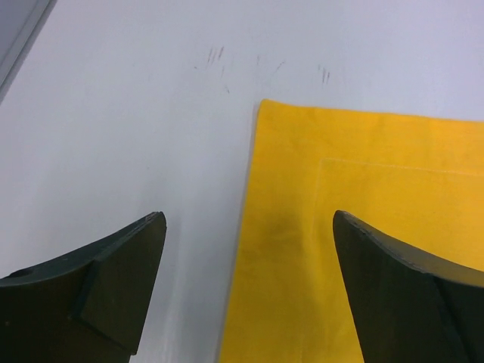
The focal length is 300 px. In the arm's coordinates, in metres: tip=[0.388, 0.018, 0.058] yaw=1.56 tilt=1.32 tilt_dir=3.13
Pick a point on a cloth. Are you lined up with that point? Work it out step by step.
Cloth: at (405, 173)
Spot straight below the gripper: (248, 240)
Gap right in the picture ≈ 0.107 m
Gap up in the picture ≈ 0.045 m
Picture right, in the arm's axes = (cos(yaw), sin(yaw)) = (cos(1.56), sin(1.56)) = (0.011, 1.000)
Picture up, in the arm's axes = (-sin(yaw), cos(yaw)) = (-1.000, 0.011)
Move = gap right × picture right + gap up × picture up = 0.107 × (0.011, 1.000) + 0.045 × (-1.000, 0.011) = (-0.044, 0.107) m
Goal = tip + move = (0.388, 0.018) + (-0.044, 0.107) = (0.344, 0.125) m
Length of the move = √((-0.044)² + 0.107²) = 0.116 m
Lined up (within 0.02 m)? 0.116 ≥ 0.02, so no
